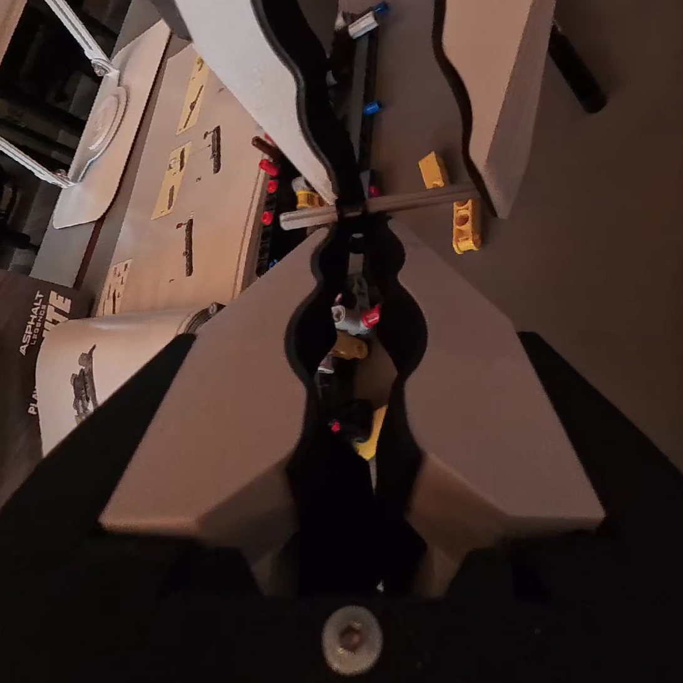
<question>Give the depth of the surface at (103, 15) relative to the camera. [meters] Just the number.</question>
<answer>3.028</answer>
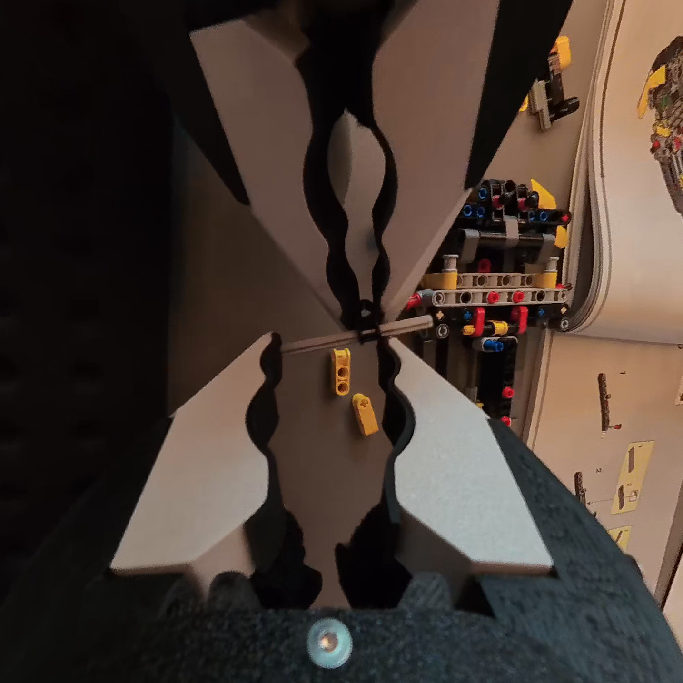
<question>Give the depth of the grey tabletop at (324, 490) relative to the camera. [meters] Just the number.</question>
<answer>0.203</answer>
